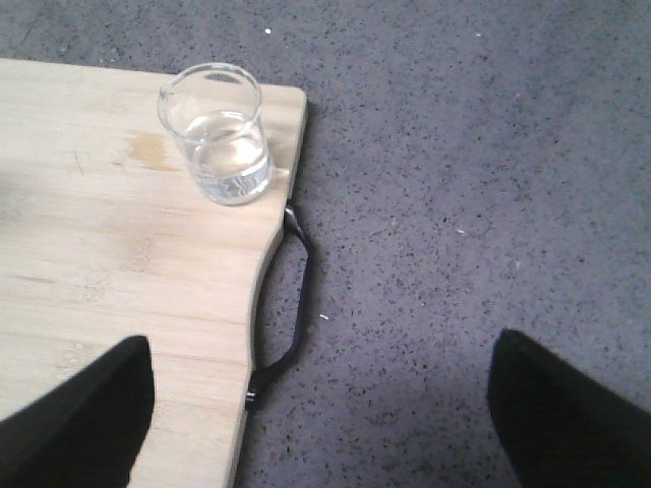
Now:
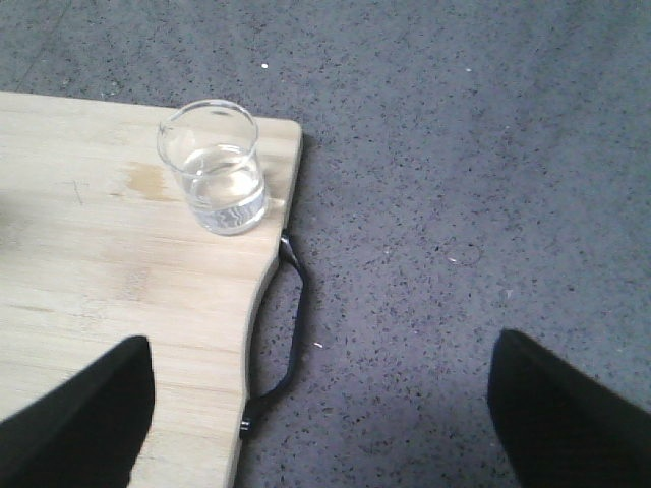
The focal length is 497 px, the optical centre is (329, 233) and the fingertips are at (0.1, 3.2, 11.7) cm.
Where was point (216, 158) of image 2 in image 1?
[219, 126]
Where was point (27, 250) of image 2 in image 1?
[29, 221]
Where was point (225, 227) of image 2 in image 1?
[228, 197]
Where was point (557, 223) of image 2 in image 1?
[568, 193]
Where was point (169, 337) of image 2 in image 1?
[174, 308]
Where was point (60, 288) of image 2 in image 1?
[63, 259]
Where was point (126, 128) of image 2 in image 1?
[126, 96]
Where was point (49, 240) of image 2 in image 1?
[50, 210]
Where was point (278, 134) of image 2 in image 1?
[282, 101]
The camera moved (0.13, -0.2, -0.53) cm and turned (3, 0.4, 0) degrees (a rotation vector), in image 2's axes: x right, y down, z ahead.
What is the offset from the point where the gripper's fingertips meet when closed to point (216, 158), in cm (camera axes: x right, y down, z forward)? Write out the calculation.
In image 1: (219, 126)
Lens distortion: small
Corrected for the turn = (219, 126) rotated by (-3, -0.4, 0) degrees = (216, 153)
Disparity in y = 153 − 158 = -5 px, too small to triangulate
Depth by eye ≈ 27.0 cm
Right of the camera = (x − centre x) × depth / focal length = (216 − 329) × 27.0 / 497 = -6.1 cm
Down from the camera = (y − centre y) × depth / focal length = (158 − 233) × 27.0 / 497 = -4.1 cm
Offset = (right, down, depth) − fingertips = (-6.1, -4.1, 27.0) − (0.1, 3.2, 11.7) = (-6.2, -7.3, 15.3) cm
Between the fingers? no
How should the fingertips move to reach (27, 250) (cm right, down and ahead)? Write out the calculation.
In image 1: (29, 221)
Lens distortion: small
Corrected for the turn = (29, 221) rotated by (-3, -0.4, 0) degrees = (24, 247)
Disparity in x = 24 − 27 = -3 px, too small to triangulate
Depth by eye ≈ 27.9 cm
Right of the camera ≈ -16.7 cm
Down from the camera ≈ 1.0 cm
Offset = (right, down, depth) − fingertips = (-16.7, 1.0, 27.9) − (0.1, 3.2, 11.7) = (-16.8, -2.2, 16.2) cm
Between the fingers? no
